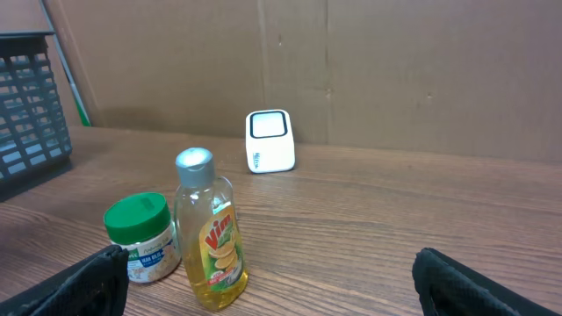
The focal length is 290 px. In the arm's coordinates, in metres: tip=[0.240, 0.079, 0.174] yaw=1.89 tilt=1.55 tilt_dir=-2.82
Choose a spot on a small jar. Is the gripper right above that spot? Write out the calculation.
Small jar: pixel (139, 225)
Where the gripper would land: below the image
Error right in the image ≈ -0.152 m
Error up in the image ≈ 0.161 m
Image right, in the arm's axes = (cos(yaw), sin(yaw)) = (cos(1.89), sin(1.89)) = (-0.314, 0.949)
Image up, in the arm's axes = (-sin(yaw), cos(yaw)) = (-0.949, -0.314)
Move = error right * image right + error up * image up = -0.152 * (-0.314, 0.949) + 0.161 * (-0.949, -0.314) = (-0.105, -0.195) m
Goal = tip + move = (0.240, 0.079) + (-0.105, -0.195) = (0.135, -0.116) m
Distance to move = sqrt((-0.105)^2 + (-0.195)^2) = 0.221 m
Lined up (within 0.02 m)? 0.221 >= 0.02, so no
